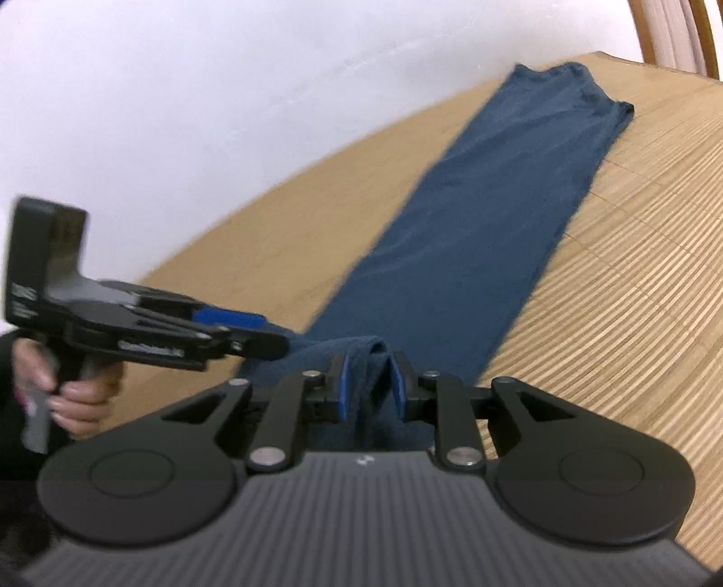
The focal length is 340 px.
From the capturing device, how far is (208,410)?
0.273 feet

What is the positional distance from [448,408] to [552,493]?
3.9cm

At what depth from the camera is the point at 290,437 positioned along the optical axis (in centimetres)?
6.8

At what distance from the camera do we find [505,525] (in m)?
0.042

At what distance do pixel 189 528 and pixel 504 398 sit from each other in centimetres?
8.1

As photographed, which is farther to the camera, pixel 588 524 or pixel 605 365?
pixel 605 365

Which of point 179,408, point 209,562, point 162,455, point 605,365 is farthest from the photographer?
point 605,365

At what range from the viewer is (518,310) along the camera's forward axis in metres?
0.206

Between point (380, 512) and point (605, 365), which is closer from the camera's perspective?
point (380, 512)

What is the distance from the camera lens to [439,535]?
1.67 inches

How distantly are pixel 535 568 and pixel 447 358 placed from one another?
17.7 cm

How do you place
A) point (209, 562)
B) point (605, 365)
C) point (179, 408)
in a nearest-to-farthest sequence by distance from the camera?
point (209, 562) < point (179, 408) < point (605, 365)

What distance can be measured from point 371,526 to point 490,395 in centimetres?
6.3

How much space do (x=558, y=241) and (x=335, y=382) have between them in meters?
0.209

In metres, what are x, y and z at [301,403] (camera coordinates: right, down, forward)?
(-0.018, 0.025, 0.086)

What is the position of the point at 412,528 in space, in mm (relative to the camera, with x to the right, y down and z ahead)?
(7, 34, 44)

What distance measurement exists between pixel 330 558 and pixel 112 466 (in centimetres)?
4.8

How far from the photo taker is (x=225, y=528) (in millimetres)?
42

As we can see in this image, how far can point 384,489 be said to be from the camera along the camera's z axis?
0.053m

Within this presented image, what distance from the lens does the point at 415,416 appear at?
0.101 meters

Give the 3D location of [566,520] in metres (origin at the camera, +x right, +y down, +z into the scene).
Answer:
(0.033, 0.035, 0.040)

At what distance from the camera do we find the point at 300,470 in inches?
2.28

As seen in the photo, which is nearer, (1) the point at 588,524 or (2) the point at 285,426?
(1) the point at 588,524
